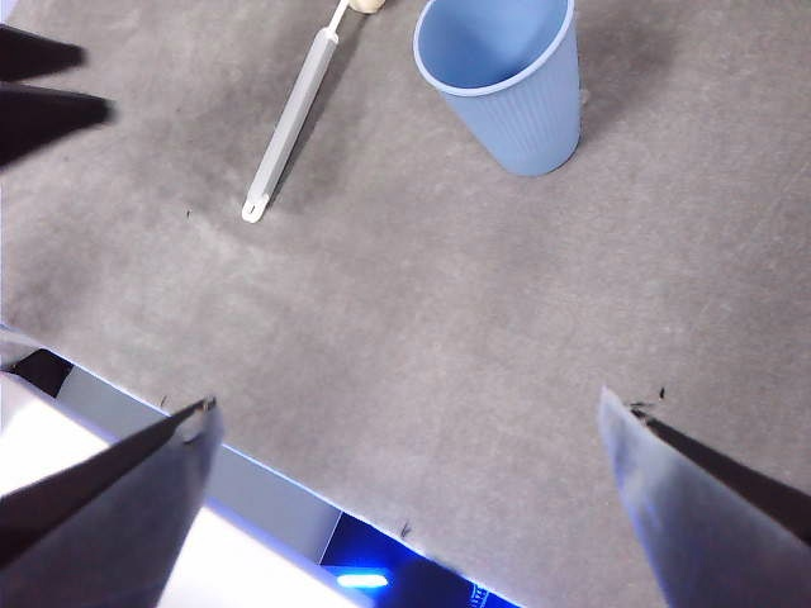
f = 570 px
> How far off is the cup from the fingertips in each gripper direction in centimetres? Answer in a sentence.
It needs 4.4cm to the right, 6.9cm up and 17.3cm forward.
